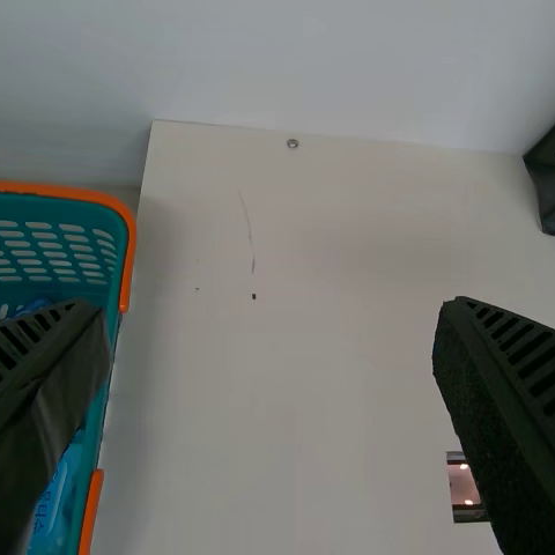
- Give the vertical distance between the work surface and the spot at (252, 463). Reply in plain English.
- It's 0.0 centimeters up.
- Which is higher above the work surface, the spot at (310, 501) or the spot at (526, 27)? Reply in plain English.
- The spot at (526, 27) is higher.
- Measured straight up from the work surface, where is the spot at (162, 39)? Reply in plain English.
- Its height is 11.4 centimeters.
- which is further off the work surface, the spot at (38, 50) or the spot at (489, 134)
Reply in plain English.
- It's the spot at (38, 50).
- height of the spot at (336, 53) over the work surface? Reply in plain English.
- It's 12.0 centimeters up.
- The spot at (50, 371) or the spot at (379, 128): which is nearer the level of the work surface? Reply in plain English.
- It's the spot at (379, 128).
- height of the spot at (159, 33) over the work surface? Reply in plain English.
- It's 12.0 centimeters up.
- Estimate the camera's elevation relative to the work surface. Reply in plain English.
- The camera is at 43.7 centimeters.
